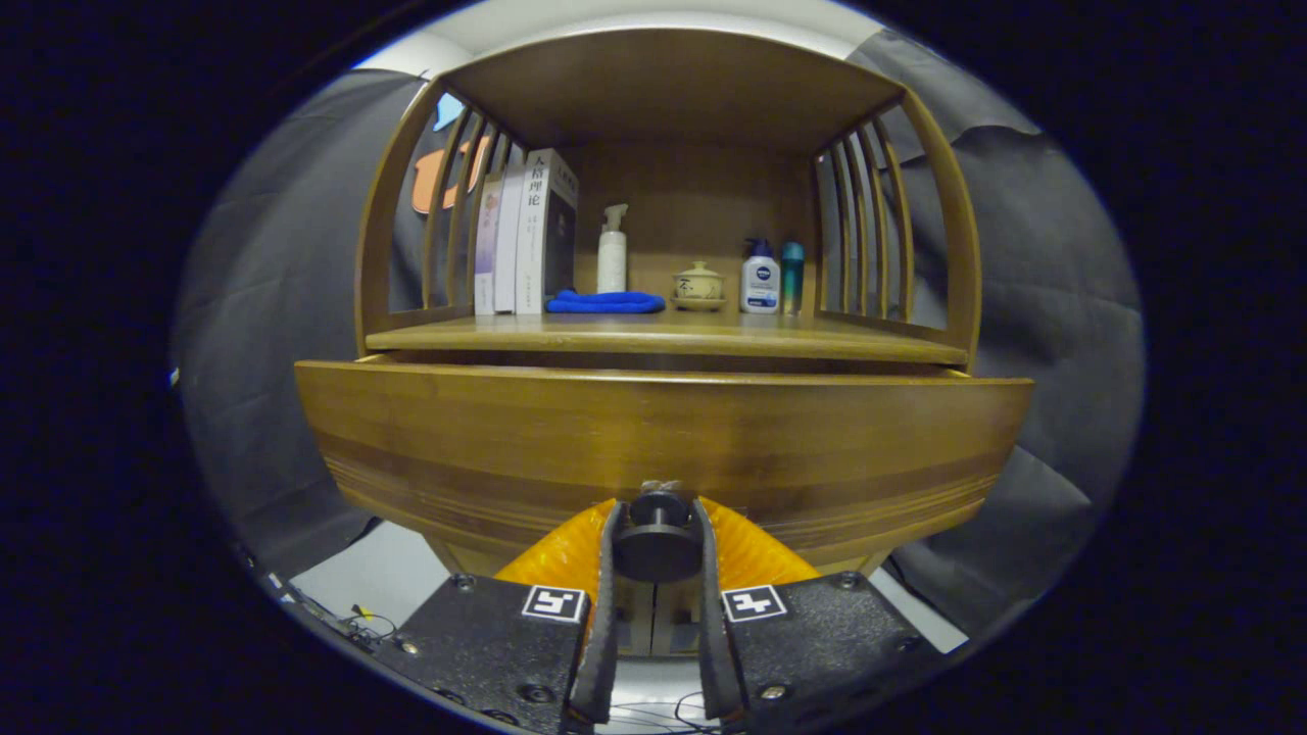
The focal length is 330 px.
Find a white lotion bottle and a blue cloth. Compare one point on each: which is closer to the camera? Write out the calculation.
White lotion bottle: at (610, 238), depth ~ 48.1 cm
Blue cloth: at (628, 302), depth ~ 40.9 cm
Comparison: 40.9 < 48.1
Answer: blue cloth
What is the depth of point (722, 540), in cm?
10.5
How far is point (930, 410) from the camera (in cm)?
13.7
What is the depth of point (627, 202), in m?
0.503
